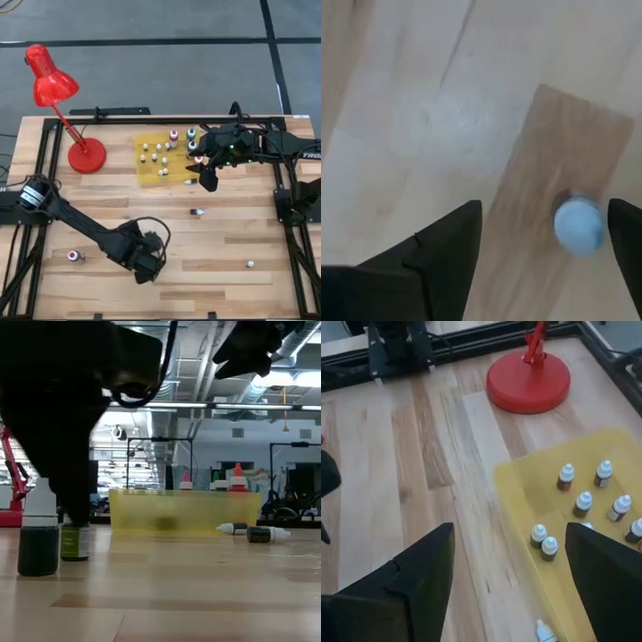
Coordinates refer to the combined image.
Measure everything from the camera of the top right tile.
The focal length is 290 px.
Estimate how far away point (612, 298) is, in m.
0.13
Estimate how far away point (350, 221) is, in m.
0.14
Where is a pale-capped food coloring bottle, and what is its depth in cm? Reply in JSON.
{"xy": [578, 226], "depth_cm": 10.8}
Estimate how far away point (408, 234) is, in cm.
14.2
